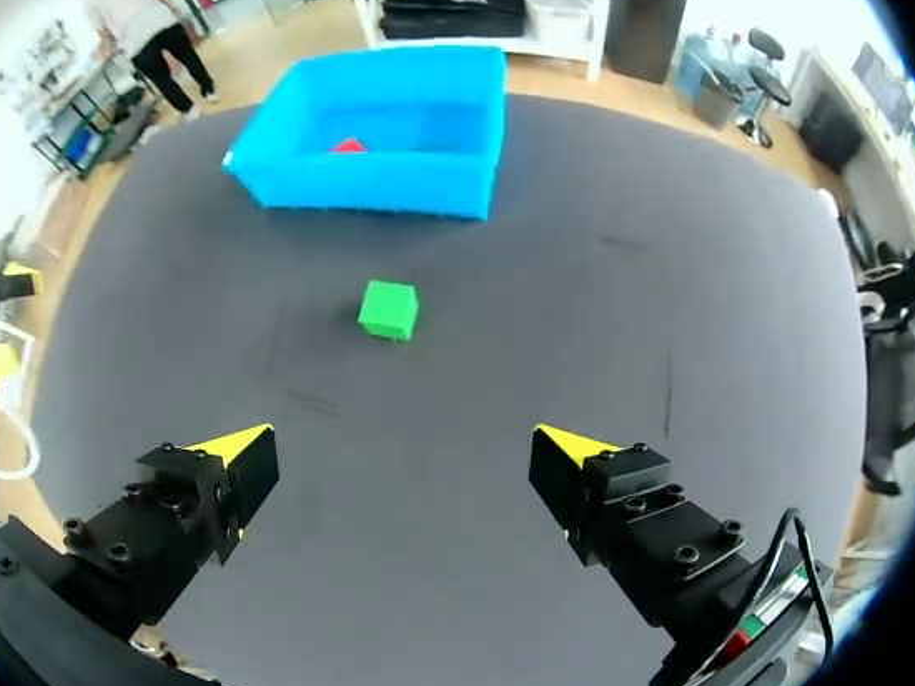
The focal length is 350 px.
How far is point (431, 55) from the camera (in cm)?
27.5
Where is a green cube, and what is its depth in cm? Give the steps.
Location: (391, 303)
Opposite edges: (362, 304), (416, 314)
Span in the image = √((416 - 362)² + (314 - 304)²) = 55 px
Actual span ≈ 3.6 cm
Depth = focal length × actual span / span in the image = 350 × 3.6 / 55 = 22.9 cm
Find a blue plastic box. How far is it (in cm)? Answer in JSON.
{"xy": [421, 109], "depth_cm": 33.0}
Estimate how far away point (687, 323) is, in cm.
21.4
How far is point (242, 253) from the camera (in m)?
0.299
